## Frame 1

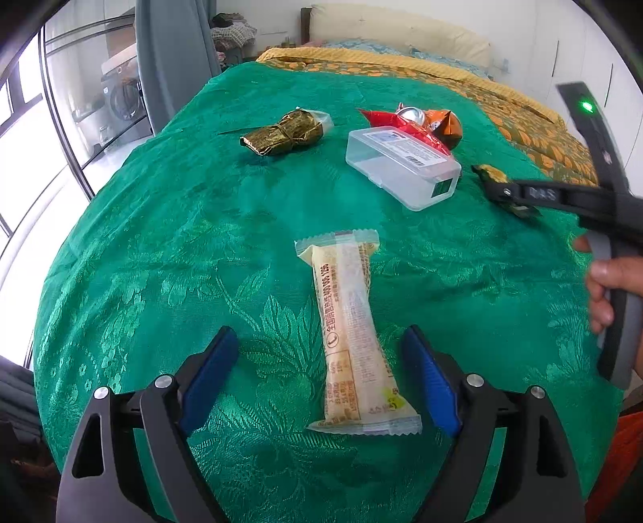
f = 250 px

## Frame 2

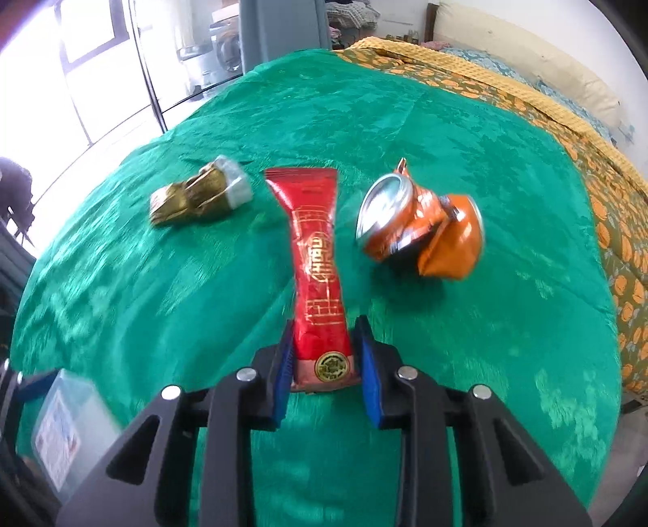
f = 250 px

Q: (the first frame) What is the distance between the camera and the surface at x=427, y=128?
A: 217mm
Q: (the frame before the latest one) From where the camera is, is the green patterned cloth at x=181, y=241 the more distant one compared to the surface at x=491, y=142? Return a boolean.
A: false
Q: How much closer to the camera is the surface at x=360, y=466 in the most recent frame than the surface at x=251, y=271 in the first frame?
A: 50mm
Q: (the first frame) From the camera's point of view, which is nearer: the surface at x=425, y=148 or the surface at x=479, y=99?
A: the surface at x=425, y=148
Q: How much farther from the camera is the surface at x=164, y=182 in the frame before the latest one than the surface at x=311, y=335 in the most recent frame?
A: 108mm
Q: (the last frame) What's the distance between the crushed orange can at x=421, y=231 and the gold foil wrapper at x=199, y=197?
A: 156mm
